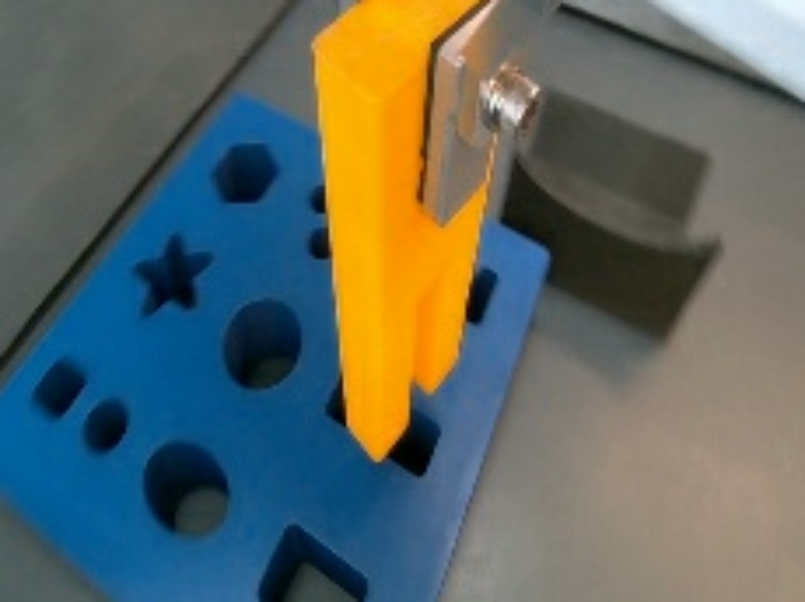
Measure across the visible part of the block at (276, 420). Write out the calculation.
Physical size ≈ 22.8 cm
Opposite edges: (63, 311), (462, 516)
Apparent size = sqrt((462 - 63)^2 + (516 - 311)^2) = 449 px
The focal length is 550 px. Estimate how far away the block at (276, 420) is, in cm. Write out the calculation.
Depth = focal length * physical size / apparent size = 550 * 22.8 / 449 = 27.9 cm
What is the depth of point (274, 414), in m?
0.27
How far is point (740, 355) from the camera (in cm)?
34.4
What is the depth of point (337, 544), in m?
0.25
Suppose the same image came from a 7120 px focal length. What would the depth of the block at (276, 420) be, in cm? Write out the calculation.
Depth = focal length * physical size / apparent size = 7120 * 22.8 / 449 = 361.6 cm
